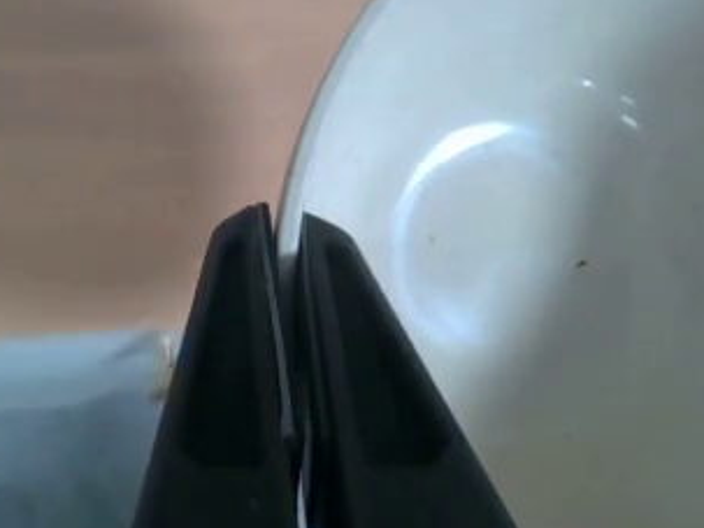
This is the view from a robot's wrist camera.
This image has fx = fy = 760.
pixel <254, 191> ↔ pixel <84, 75> distance (cm):
6.5
depth at pixel <398, 36> (cm):
14.8
pixel <600, 31> vs pixel <84, 75> farther:
pixel <84, 75>
far object pixel <456, 59> vs pixel <254, 191>:
pixel <254, 191>
3D distance between pixel <398, 36> and pixel <600, 31> (cm):
5.4
pixel <558, 168> depth (from camera) (cm):
19.0
